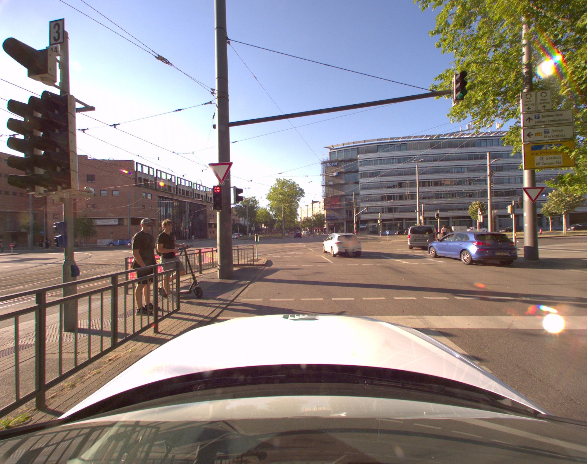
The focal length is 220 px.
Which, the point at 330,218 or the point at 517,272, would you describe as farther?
the point at 330,218

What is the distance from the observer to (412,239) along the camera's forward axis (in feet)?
53.8

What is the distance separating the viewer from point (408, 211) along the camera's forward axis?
58115 millimetres

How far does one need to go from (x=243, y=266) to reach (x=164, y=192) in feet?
218

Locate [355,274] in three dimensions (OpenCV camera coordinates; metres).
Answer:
(2.05, 1.53, 7.77)

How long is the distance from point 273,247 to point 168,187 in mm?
58066

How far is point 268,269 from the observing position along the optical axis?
9212 millimetres

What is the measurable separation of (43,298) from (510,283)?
506 inches

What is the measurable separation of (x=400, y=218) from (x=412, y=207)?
389 cm

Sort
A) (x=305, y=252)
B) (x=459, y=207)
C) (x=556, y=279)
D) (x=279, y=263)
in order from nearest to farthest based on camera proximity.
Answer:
(x=556, y=279) < (x=279, y=263) < (x=305, y=252) < (x=459, y=207)

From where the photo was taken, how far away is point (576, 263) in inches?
345

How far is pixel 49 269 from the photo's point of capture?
1170cm

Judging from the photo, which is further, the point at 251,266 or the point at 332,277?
the point at 251,266

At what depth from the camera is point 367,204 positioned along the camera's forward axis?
59688 mm

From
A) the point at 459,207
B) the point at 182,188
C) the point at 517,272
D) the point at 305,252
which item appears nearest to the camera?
the point at 517,272

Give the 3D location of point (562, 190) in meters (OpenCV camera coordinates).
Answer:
(13.66, -2.06, 11.31)

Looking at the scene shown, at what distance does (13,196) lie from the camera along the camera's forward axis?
50.6m

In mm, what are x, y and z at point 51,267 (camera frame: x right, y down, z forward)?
(-14082, 2097, 12566)

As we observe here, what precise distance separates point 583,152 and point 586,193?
2628 millimetres

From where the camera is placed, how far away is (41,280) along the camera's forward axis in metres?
8.80

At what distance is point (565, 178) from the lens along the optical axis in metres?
9.44

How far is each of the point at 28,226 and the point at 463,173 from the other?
9962 centimetres

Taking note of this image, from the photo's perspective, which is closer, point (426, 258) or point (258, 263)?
point (258, 263)
